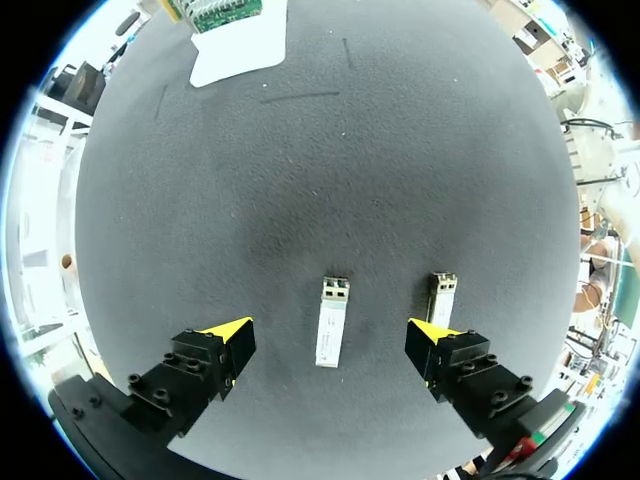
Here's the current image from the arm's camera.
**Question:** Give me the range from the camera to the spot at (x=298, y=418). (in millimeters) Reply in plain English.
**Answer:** Its depth is about 122mm.

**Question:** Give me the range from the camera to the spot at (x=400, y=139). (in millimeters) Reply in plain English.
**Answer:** Its depth is about 117mm.

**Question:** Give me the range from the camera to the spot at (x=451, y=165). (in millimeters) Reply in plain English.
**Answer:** Its depth is about 119mm.

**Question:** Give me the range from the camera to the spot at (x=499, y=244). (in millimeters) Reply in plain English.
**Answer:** Its depth is about 122mm.

